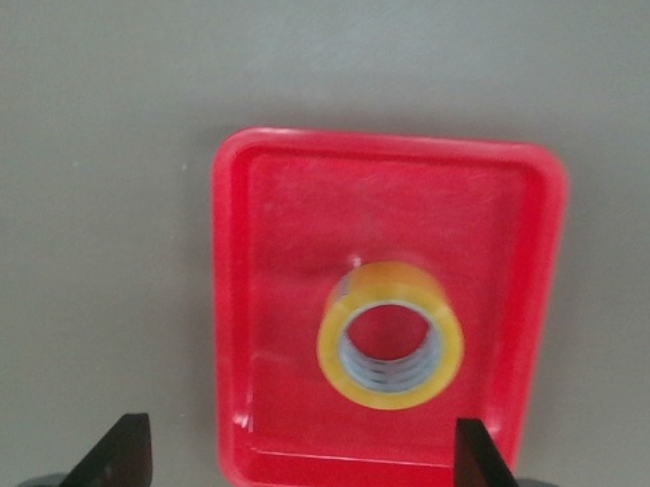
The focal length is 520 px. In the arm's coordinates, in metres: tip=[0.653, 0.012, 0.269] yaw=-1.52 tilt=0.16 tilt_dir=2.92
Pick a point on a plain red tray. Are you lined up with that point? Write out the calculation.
Plain red tray: pixel (309, 202)
Going straight down, the gripper lands at: (339, 226)
Gap right in the image ≈ -0.024 m
Gap up in the image ≈ 0.019 m
Image right, in the arm's axes = (cos(yaw), sin(yaw)) = (cos(-1.52), sin(-1.52)) = (0.051, -0.999)
Image up, in the arm's axes = (-sin(yaw), cos(yaw)) = (0.999, 0.051)
Move = gap right * image right + gap up * image up = -0.024 * (0.051, -0.999) + 0.019 * (0.999, 0.051) = (0.018, 0.025) m
Goal = tip + move = (0.653, 0.012) + (0.018, 0.025) = (0.671, 0.037) m
Length of the move = sqrt(0.018^2 + 0.025^2) = 0.031 m
Lined up (within 0.02 m)? 0.031 >= 0.02, so no
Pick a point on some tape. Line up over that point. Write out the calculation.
Tape: pixel (401, 383)
Going straight down, the gripper lands at: (339, 226)
Gap right in the image ≈ 0.052 m
Gap up in the image ≈ -0.125 m
Image right, in the arm's axes = (cos(yaw), sin(yaw)) = (cos(-1.52), sin(-1.52)) = (0.051, -0.999)
Image up, in the arm's axes = (-sin(yaw), cos(yaw)) = (0.999, 0.051)
Move = gap right * image right + gap up * image up = 0.052 * (0.051, -0.999) + (-0.125) * (0.999, 0.051) = (-0.122, -0.058) m
Goal = tip + move = (0.653, 0.012) + (-0.122, -0.058) = (0.531, -0.046) m
Length of the move = sqrt((-0.122)^2 + (-0.058)^2) = 0.135 m
Already lined up (within 0.02 m)? 0.135 >= 0.02, so no
